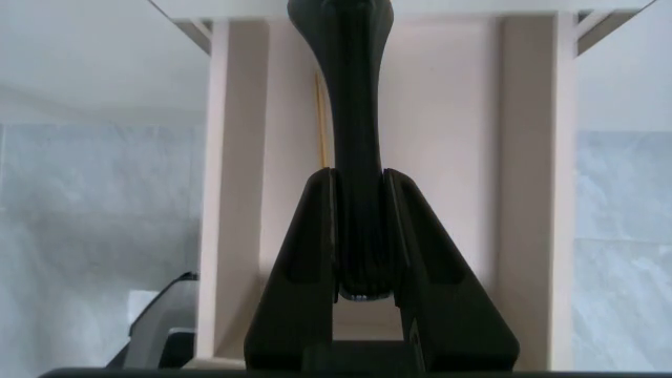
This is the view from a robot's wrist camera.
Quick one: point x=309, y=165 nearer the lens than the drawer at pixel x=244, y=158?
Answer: no
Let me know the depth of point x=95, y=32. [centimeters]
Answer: That's 31.6 centimeters.
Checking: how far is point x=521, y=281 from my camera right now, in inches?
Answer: Close to 15.3 inches.
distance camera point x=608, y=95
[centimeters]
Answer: Its depth is about 48.0 centimeters.
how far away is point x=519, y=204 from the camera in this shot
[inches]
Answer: It's roughly 15.9 inches from the lens.
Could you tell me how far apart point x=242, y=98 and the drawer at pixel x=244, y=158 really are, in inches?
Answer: Around 2.8 inches, point to point.
